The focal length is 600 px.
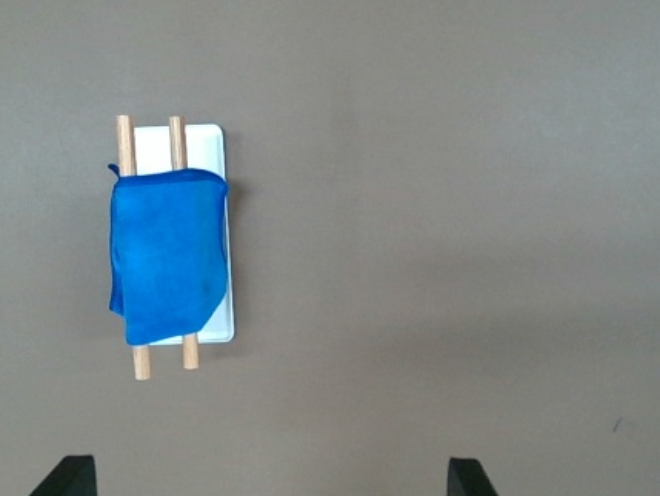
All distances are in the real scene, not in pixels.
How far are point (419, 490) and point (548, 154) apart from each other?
41.7 cm

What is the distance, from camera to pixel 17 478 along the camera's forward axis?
2.224ft

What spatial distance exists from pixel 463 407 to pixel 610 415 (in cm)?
17.6

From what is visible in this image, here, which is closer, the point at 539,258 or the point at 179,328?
the point at 179,328

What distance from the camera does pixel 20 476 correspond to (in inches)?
26.69

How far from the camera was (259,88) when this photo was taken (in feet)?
2.152

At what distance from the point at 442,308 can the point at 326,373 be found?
15.2 cm

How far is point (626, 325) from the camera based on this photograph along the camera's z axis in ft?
2.295

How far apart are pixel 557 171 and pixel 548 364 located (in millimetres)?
222

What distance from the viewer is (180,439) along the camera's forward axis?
0.685 meters

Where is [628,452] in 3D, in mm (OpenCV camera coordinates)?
(356, 244, 713)

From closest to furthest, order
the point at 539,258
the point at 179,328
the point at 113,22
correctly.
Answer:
1. the point at 179,328
2. the point at 113,22
3. the point at 539,258

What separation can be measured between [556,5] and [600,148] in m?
0.164

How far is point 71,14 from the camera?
63.9cm

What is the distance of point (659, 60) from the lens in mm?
675

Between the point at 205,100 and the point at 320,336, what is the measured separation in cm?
29.2

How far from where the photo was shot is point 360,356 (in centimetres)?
68.7

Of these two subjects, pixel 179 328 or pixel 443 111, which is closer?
pixel 179 328

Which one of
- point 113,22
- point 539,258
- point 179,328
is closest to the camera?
point 179,328

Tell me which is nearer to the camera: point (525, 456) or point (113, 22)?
point (113, 22)

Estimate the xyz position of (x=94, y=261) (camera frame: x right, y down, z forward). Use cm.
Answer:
(-26.6, 1.5, 66.3)

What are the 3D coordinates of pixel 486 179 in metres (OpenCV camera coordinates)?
(0.175, -0.076, 0.677)

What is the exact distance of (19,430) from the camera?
2.210 feet
